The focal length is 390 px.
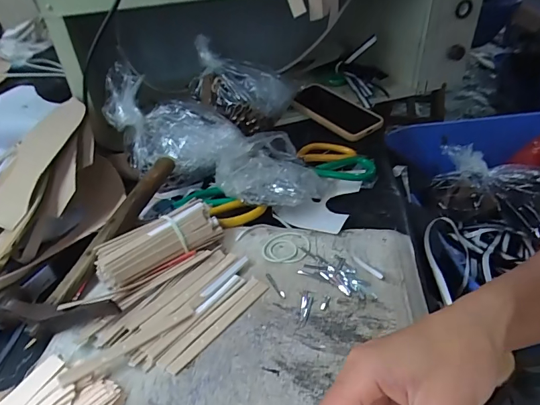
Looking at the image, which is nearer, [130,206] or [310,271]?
[310,271]

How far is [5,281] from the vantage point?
36.4 centimetres

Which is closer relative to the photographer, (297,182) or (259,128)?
(297,182)

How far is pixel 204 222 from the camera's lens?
38.7 centimetres

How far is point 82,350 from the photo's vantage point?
31.8 cm

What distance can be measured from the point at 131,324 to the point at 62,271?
150 mm

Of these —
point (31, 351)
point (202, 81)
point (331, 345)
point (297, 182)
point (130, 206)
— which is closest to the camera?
point (331, 345)

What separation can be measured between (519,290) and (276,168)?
27.5 centimetres

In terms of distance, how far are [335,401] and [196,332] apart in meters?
0.152

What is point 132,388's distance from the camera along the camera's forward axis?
0.291m

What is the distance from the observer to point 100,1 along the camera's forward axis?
26.30 inches

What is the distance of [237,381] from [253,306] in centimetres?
6.9

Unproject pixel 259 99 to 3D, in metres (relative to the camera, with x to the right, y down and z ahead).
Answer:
(-0.016, -0.155, 0.594)

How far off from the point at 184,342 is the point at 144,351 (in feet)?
0.102

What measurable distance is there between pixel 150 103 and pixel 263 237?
0.487 m

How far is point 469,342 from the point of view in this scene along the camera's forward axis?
20.6 centimetres

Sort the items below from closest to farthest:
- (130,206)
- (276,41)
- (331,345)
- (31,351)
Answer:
(331,345) → (31,351) → (130,206) → (276,41)

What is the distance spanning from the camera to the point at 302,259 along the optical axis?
1.265ft

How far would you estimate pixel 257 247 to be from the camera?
0.404m

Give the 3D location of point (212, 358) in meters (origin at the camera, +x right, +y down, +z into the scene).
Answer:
(-0.046, 0.123, 0.308)

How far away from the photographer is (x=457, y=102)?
2079 mm

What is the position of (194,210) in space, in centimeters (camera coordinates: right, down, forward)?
(-7.5, 0.8, 39.0)

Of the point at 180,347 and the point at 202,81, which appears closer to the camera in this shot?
the point at 180,347
